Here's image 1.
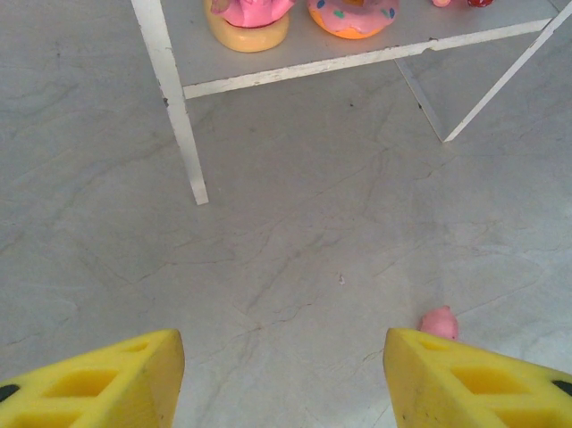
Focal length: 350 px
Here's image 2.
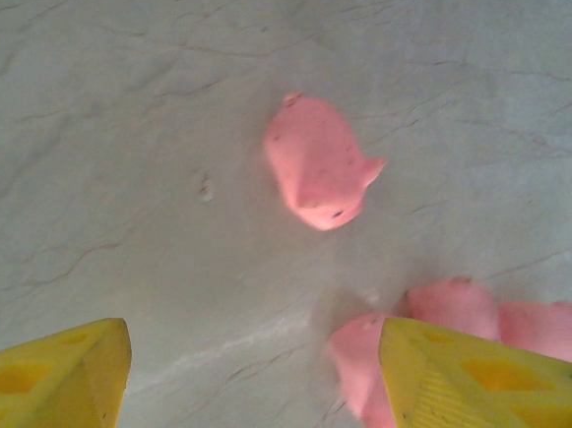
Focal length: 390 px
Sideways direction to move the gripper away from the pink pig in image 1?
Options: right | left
left
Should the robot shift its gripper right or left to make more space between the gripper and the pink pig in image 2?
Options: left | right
left
